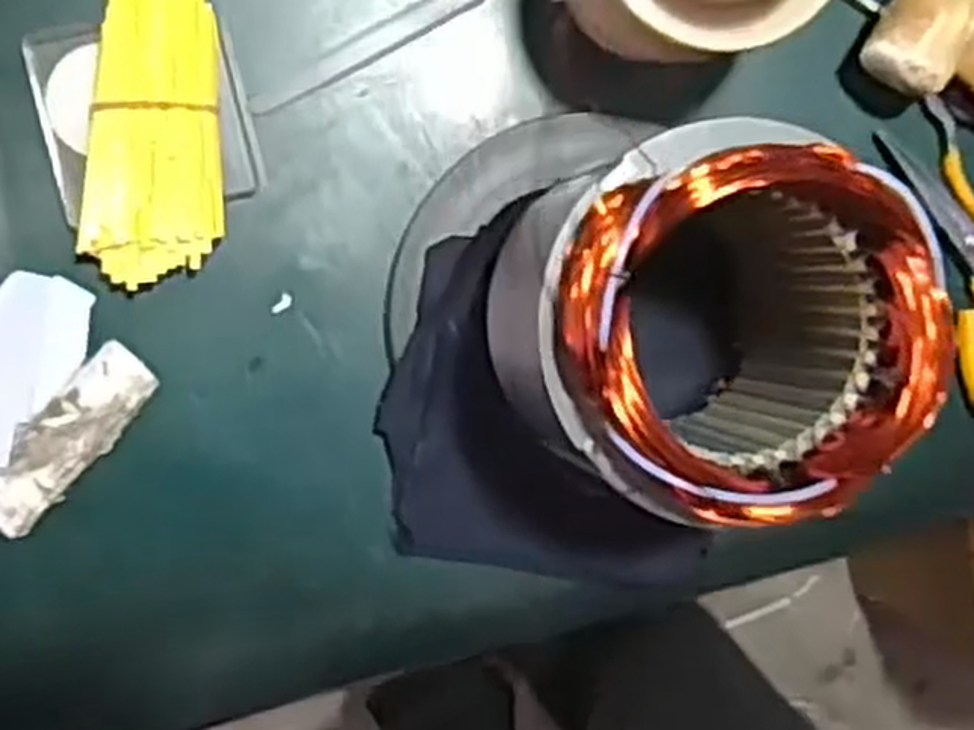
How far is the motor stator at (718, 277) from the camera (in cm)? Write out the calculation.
Opposite edges: (485, 324), (952, 324)
Actual size ≈ 20.1 cm
Apparent size = 952 - 485 = 467 px
Focal length ≈ 1160 px
Depth = focal length * actual size / apparent size = 1160 * 20.1 / 467 = 49.9 cm
